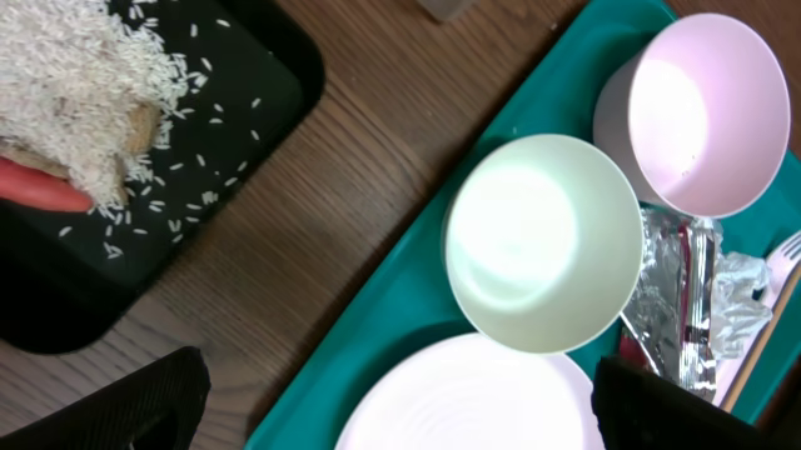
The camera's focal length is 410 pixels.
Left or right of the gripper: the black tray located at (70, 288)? Left.
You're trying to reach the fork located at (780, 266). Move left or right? Right.
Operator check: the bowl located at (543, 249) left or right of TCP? Right.
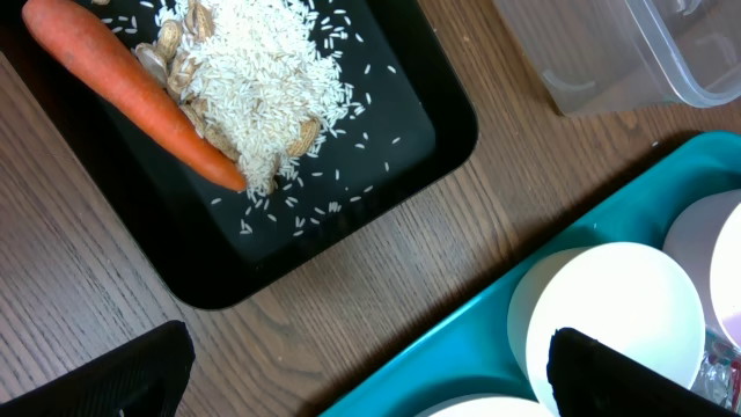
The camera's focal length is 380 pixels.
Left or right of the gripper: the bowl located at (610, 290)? Right.
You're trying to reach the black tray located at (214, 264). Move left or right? Left.
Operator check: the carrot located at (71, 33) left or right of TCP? Left.
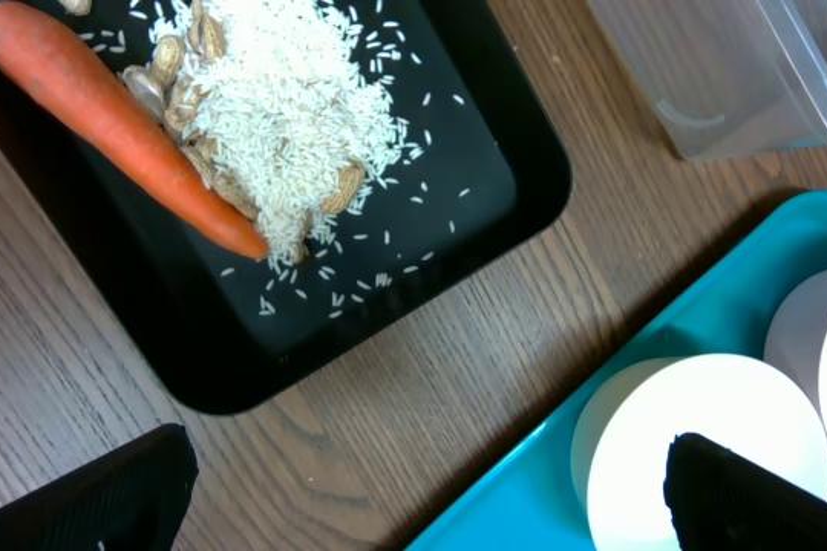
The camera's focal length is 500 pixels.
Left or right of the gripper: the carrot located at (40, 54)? Left.
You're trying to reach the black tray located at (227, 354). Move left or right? Left.
